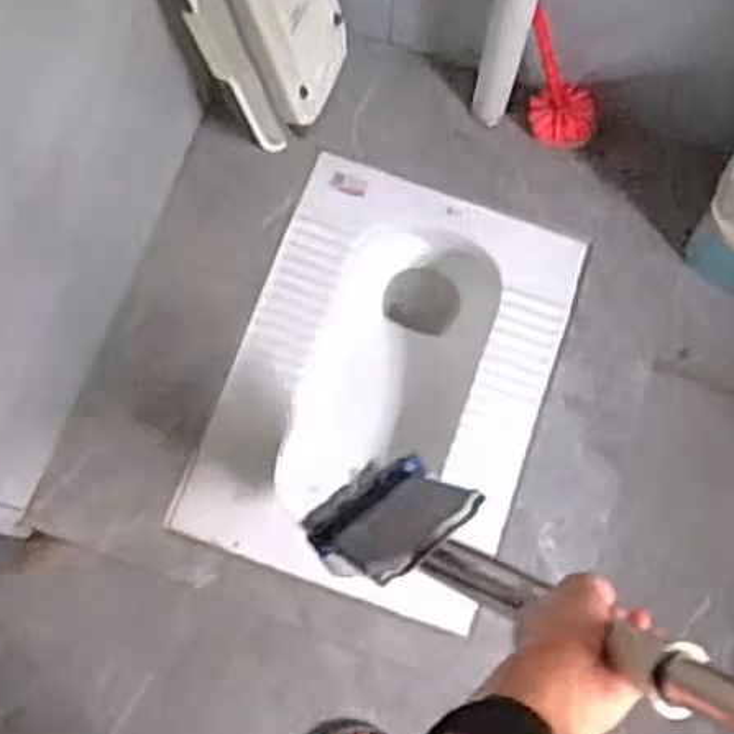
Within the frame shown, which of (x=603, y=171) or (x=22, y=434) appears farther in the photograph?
(x=603, y=171)

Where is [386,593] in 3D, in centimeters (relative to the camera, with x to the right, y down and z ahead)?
(2.5, 27.9, 124.8)

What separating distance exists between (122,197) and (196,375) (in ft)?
0.822

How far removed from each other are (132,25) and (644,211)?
73.2 cm

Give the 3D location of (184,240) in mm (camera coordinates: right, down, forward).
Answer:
(-244, -170, 1334)

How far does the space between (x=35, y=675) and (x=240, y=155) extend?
719mm

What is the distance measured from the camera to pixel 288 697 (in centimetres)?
131.1

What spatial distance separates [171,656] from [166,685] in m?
0.037

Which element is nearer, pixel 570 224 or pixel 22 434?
pixel 22 434

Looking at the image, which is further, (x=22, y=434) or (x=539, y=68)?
(x=539, y=68)

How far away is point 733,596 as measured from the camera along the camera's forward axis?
1360mm

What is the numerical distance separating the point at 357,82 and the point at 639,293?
0.499 m

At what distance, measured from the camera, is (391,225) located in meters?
1.428

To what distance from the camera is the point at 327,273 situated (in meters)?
1.383

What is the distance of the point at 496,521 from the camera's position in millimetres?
1284

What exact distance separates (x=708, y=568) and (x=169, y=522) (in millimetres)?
727

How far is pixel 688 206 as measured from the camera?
134.3 cm

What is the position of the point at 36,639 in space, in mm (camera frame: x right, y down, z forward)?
(-429, 353, 1333)

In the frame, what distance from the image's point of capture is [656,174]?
53.30 inches

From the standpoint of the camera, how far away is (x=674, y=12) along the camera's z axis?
1.244 metres

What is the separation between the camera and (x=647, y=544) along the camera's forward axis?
1364 mm
